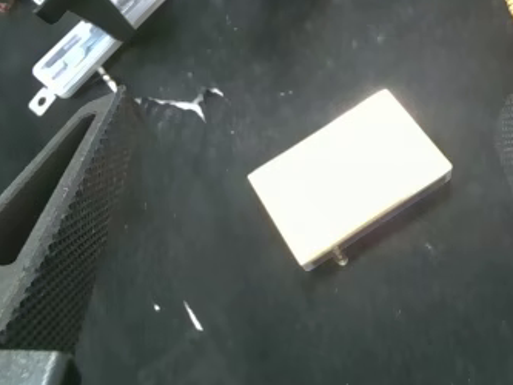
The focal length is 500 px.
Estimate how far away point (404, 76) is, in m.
0.32
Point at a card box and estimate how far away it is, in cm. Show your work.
Position in the image: (350, 176)
Edges: (279, 230), (426, 136)
Size in the image = √((426 - 279)² + (230 - 136)²) = 174 px
Actual size ≈ 9.6 cm
Depth = focal length · actual size / size in the image = 500 · 9.6 / 174 = 27.6 cm
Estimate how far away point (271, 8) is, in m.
0.37
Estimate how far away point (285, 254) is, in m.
0.28
